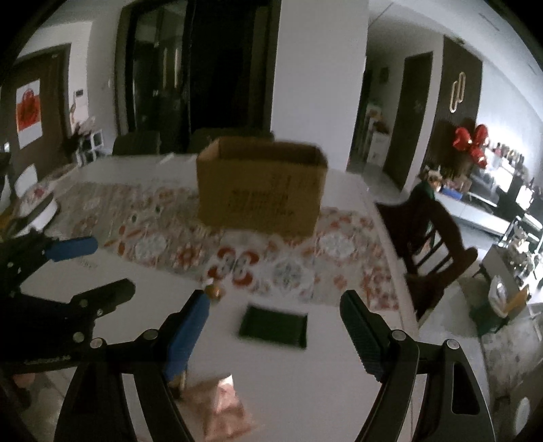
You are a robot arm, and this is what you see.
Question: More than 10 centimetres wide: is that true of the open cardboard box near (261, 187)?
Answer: Yes

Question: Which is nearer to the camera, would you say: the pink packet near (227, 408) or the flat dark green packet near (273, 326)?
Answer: The pink packet

